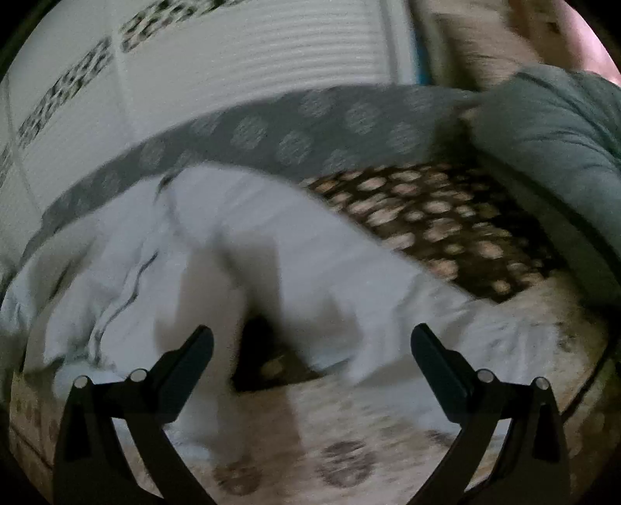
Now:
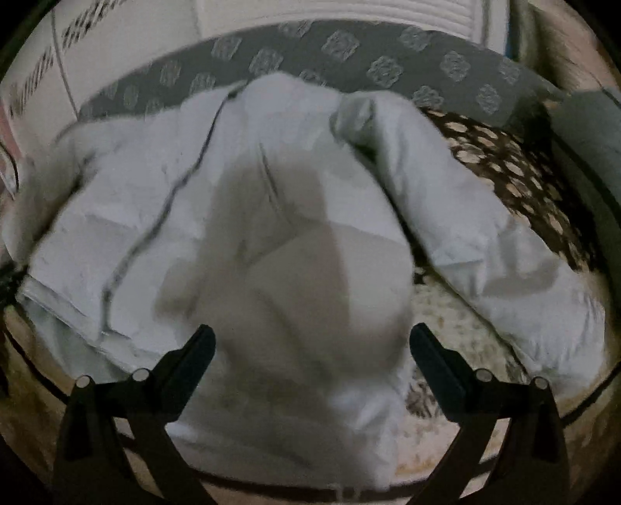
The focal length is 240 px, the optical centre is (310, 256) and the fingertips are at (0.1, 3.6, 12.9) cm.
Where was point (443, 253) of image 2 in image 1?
[325, 353]
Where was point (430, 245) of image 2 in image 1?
[308, 349]
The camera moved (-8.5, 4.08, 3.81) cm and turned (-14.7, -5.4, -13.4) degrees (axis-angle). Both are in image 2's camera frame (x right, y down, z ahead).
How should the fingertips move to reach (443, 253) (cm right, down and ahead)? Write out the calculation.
In image 1: (325, 353)
Lens distortion: too large to triangulate
Depth ≈ 17.3 cm
Right of the camera ≈ 10.7 cm
Down from the camera ≈ -0.2 cm
Offset = (right, down, depth) − fingertips = (10.7, -0.2, 17.3) − (0.1, 3.6, 12.9) = (10.6, -3.8, 4.4) cm
If I closed now, would that point be between the fingertips? no
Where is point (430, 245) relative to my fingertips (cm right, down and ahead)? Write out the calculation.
In image 1: (308, 349)
Lens distortion: too large to triangulate
Depth ≈ 18.0 cm
Right of the camera ≈ 9.9 cm
Down from the camera ≈ -0.9 cm
Offset = (right, down, depth) − fingertips = (9.9, -0.9, 18.0) − (0.1, 3.6, 12.9) = (9.8, -4.5, 5.1) cm
If I closed now, would that point be between the fingertips? no
